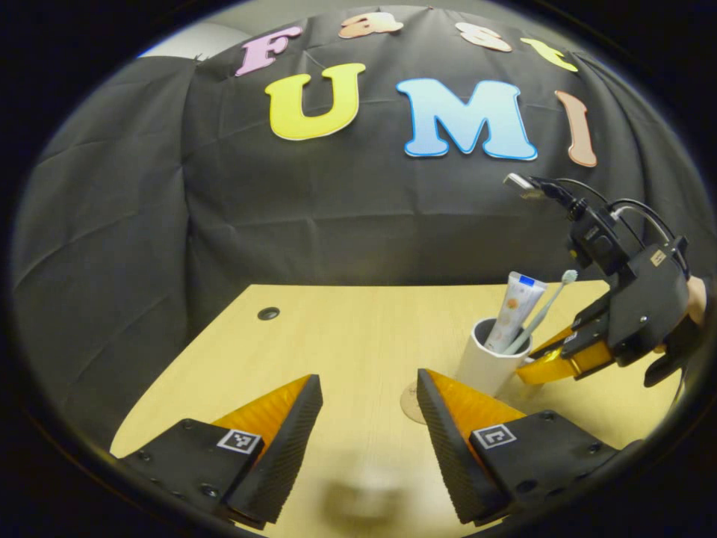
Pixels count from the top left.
(1) What's the range from the camera to the coaster at <409, 403>?
Solution: 0.28 m from the camera.
(2) Of the point at <547, 246> and the light wooden table at <335, 336>, which one is farther from the camera?
Solution: That's the point at <547, 246>.
(3) How far does the camera sit from the cup at <483, 366>?
Solution: About 0.22 m.
